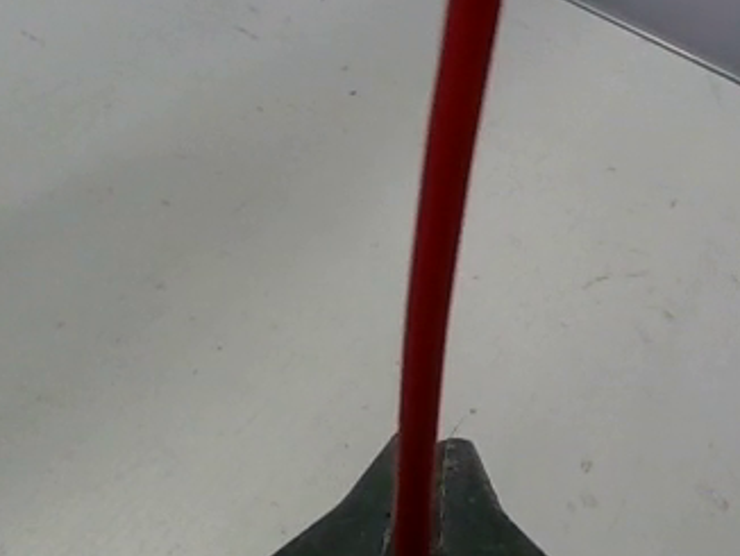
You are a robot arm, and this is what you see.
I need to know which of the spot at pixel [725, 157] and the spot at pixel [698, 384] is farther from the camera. spot at pixel [725, 157]
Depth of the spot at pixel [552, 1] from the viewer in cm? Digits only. 58.3
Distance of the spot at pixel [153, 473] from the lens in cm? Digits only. 30.2
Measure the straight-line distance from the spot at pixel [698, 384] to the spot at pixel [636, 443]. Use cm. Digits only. 4.9
